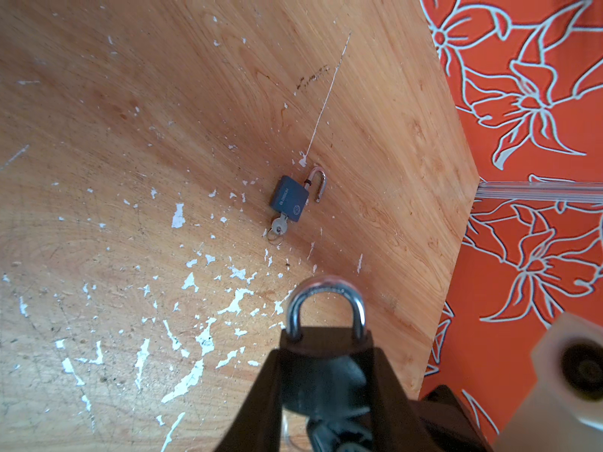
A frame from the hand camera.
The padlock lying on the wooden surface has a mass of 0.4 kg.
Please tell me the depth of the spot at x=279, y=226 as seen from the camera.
10.9 inches.
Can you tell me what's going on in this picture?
A gripper holds a dark padlock with a silver shackle above a scuffed wooden surface where another, open padlock lies, with red-orange floral-patterned material off to the right.
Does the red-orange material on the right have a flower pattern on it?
Yes, it has pale flower outlines on it.
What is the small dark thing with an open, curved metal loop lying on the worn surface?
It is an open padlock.
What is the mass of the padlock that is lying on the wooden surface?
0.4 kg
